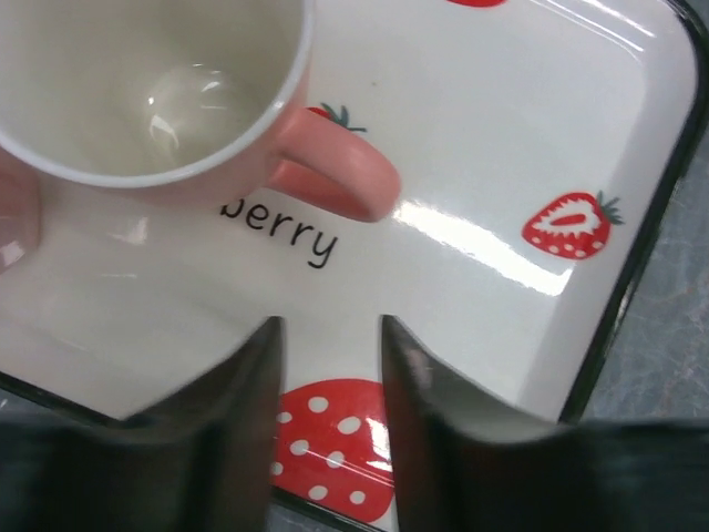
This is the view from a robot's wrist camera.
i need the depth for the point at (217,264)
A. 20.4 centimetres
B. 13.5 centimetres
A.
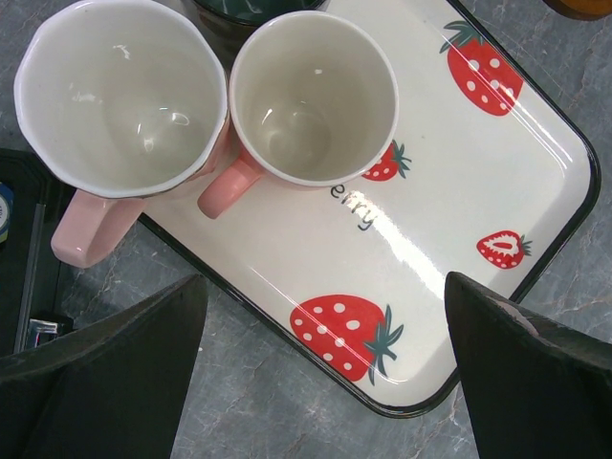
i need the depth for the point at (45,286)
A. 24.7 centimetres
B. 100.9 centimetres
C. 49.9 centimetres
A.
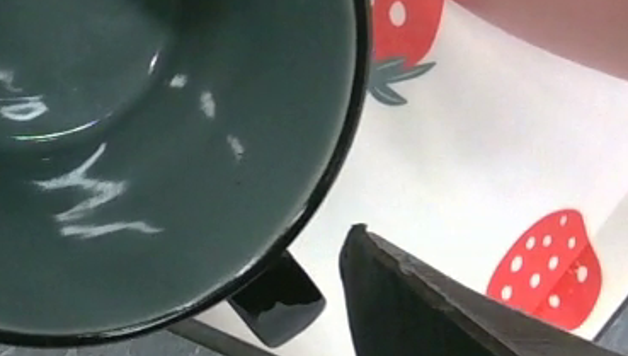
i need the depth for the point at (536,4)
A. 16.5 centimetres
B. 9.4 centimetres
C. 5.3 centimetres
A.
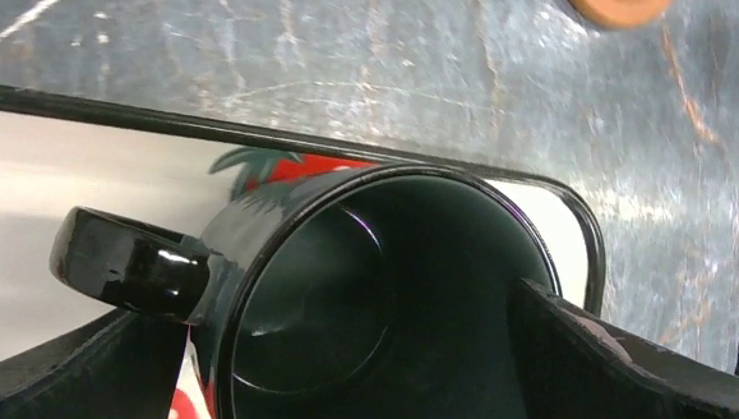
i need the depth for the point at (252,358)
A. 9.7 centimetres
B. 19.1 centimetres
B.
